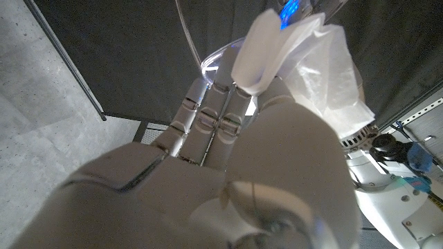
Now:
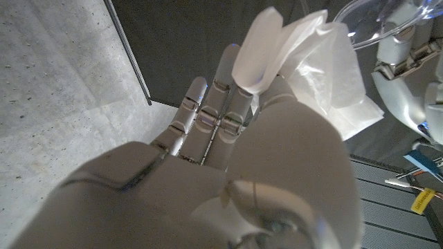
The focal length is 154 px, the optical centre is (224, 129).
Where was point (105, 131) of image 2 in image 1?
[48, 156]
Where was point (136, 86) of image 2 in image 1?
[84, 101]
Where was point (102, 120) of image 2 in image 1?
[42, 144]
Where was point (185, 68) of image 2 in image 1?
[139, 80]
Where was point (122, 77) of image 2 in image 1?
[65, 92]
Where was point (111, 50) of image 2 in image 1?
[47, 63]
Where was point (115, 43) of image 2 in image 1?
[51, 55]
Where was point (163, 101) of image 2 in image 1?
[120, 115]
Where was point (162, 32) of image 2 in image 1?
[108, 44]
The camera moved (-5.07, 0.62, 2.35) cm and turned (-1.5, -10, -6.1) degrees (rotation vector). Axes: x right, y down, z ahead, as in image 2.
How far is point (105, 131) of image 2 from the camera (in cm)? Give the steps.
Match in image 1: (48, 156)
Lens distortion: small
Corrected for the turn = (48, 156) rotated by (1.5, 10, 6.1) degrees = (99, 133)
Shift in x = 99 - 105 = -6 px, too small to triangulate
Estimated depth: about 81.4 cm
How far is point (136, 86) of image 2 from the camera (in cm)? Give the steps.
Match in image 1: (84, 101)
Lens distortion: small
Corrected for the turn = (84, 101) rotated by (1.5, 10, 6.1) degrees = (129, 89)
Shift in x = 129 - 136 = -7 px, too small to triangulate
Estimated depth: about 95.5 cm
